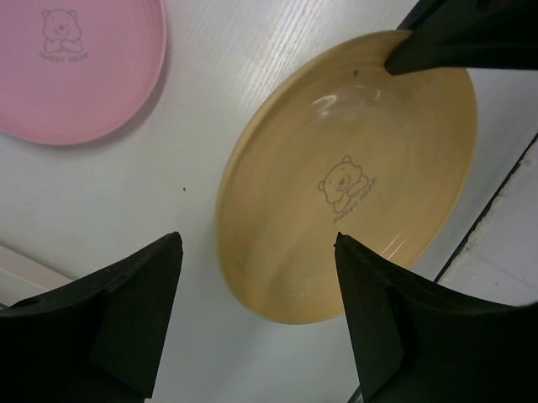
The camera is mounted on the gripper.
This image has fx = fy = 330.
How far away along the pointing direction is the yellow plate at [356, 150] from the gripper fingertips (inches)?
3.2 inches
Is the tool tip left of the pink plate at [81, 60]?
no
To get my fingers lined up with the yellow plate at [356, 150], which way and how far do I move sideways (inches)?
right: 2.5 inches
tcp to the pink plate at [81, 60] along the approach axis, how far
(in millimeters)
208 millimeters
